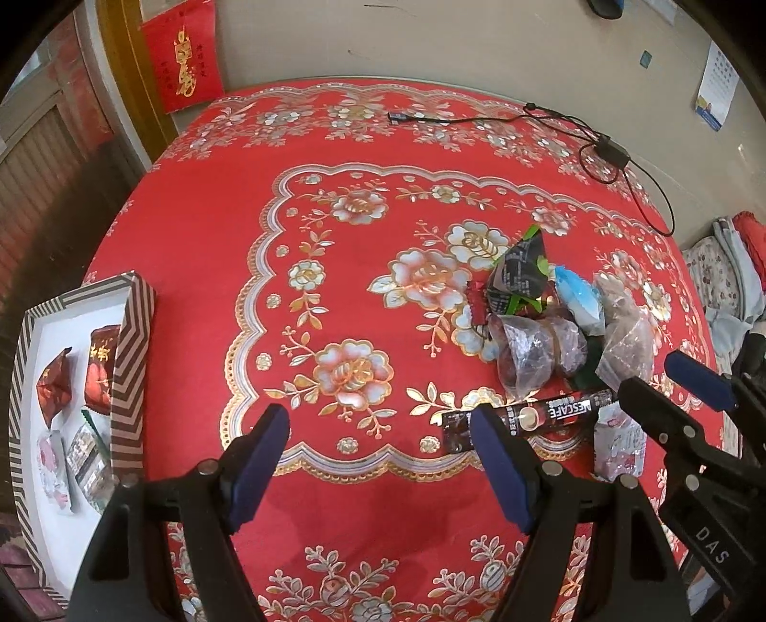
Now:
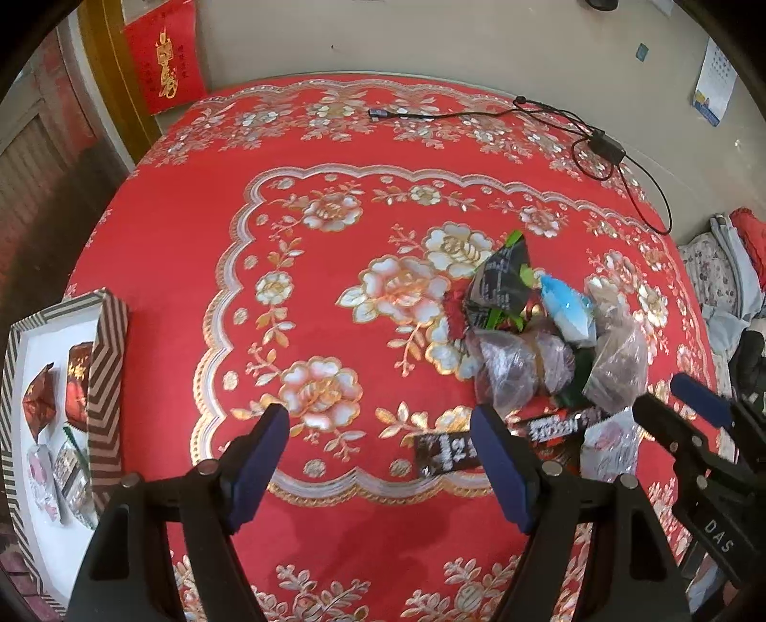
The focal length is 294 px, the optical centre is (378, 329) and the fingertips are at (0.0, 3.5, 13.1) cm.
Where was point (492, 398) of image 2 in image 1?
[515, 376]
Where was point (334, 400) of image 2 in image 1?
[367, 380]
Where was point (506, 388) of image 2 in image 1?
[527, 367]
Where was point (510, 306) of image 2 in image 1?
[530, 292]
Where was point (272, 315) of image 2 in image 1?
[306, 299]
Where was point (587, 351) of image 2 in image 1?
[597, 339]
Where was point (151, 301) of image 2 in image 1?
[178, 287]
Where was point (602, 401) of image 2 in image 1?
[612, 382]
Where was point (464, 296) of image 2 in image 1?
[485, 286]
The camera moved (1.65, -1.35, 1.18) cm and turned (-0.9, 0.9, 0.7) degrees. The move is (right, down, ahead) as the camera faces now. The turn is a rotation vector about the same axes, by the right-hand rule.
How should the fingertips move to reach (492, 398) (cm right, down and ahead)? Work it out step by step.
Match in image 1: (515, 376)
Lens distortion: small
Without the rotation = (515, 376) rotated by (0.9, -0.9, -0.7) degrees = (510, 369)
Disparity in y = 369 - 398 = -29 px
Pixels from centre = 369 - 329 = 40 px
Depth = (focal length * move down - pixels from centre * move ahead) / disparity = (294 * (-1.35) - 40 * 1.18) / (-29) = (-396.9 - 47.2) / (-29) = -444.1 / (-29) = 15.3 cm
Right of the camera: about 6.4 cm
Down from the camera: about 3.8 cm
From the fingertips = (right, down, depth) - fingertips = (6.4, 3.8, 15.3) - (0.0, 3.5, 13.1) = (6.4, 0.3, 2.2) cm
Would closing now pinch that exact spot? no
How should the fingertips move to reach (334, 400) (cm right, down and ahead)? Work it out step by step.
Match in image 1: (367, 380)
Lens distortion: small
Without the rotation = (367, 380) rotated by (0.9, -0.9, -0.7) degrees = (363, 375)
Disparity in x = 363 - 334 = 29 px
Pixels from centre = 363 - 378 = -15 px
Depth = (focal length * move right - pixels from centre * move ahead) / disparity = (294 * 1.65 - (-15) * 1.18) / 29 = (485.1 - (-17.7)) / 29 = 502.8 / 29 = 17.3 cm
Right of the camera: about -2.7 cm
Down from the camera: about 4.3 cm
From the fingertips = (right, down, depth) - fingertips = (-2.7, 4.3, 17.3) - (0.0, 3.5, 13.1) = (-2.7, 0.8, 4.2) cm
Would closing now pinch that exact spot? no
